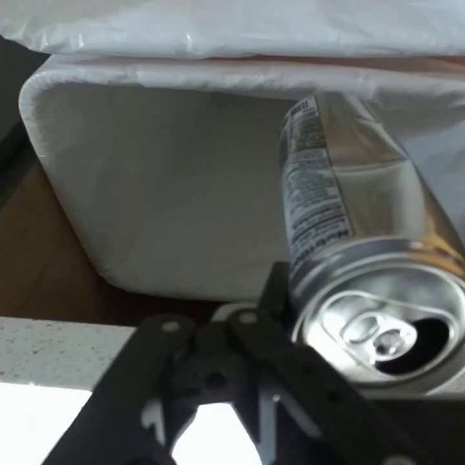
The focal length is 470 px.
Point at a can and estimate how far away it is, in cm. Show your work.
Pixel: (387, 302)
Edges: (289, 248), (458, 237)
Apparent span = √((458 - 289)² + (248 - 237)²) = 169 px
Physical span ≈ 5.1 cm
Depth = focal length × physical span / apparent span = 470 × 5.1 / 169 = 14.2 cm
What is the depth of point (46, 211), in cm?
42.3
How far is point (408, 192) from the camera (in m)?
0.156
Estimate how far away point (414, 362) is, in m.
0.146
